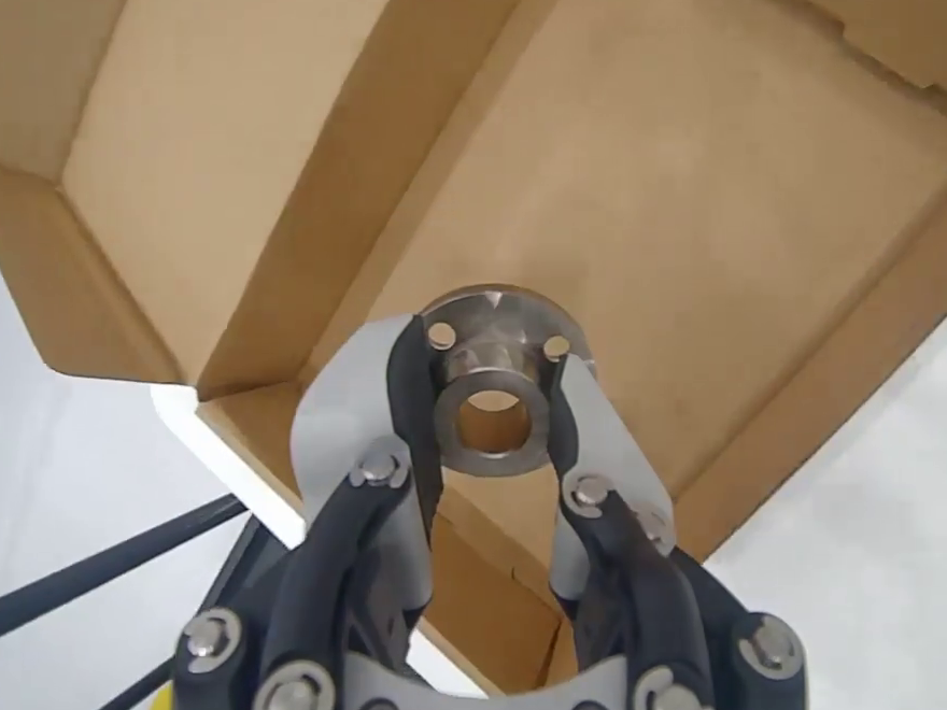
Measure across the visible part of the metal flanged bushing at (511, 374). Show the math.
Real size ≈ 5.0 cm
Edges: (501, 285), (523, 472)
Size in the image = √((523 − 501)² + (472 − 285)²) = 188 px
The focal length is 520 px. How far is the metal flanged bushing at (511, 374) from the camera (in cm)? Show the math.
Depth = focal length × real size / size in the image = 520 × 5.0 / 188 = 13.8 cm
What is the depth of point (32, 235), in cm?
24.6
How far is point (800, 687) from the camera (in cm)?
6.8
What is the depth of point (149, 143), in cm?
25.8
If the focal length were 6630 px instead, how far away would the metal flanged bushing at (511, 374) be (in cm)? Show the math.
Depth = focal length × real size / size in the image = 6630 × 5.0 / 188 = 176.3 cm
